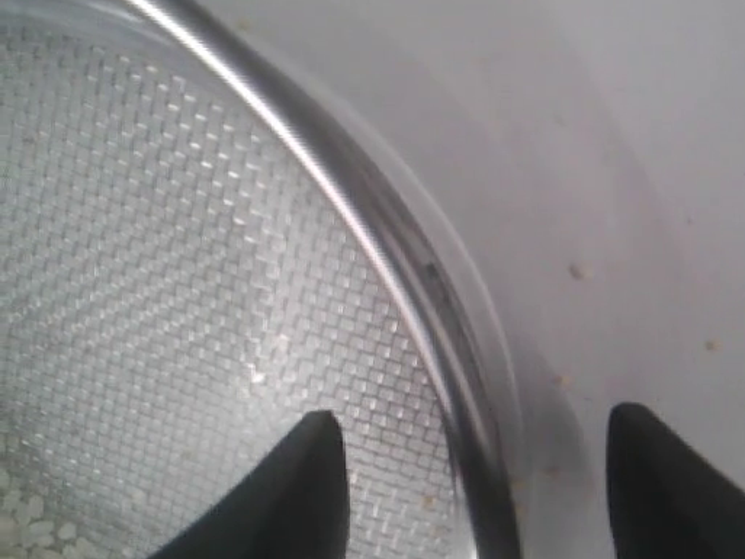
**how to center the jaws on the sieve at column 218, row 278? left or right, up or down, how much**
Left: 4.7 centimetres, up: 2.8 centimetres.

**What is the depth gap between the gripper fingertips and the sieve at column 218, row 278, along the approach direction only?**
3.2 centimetres.

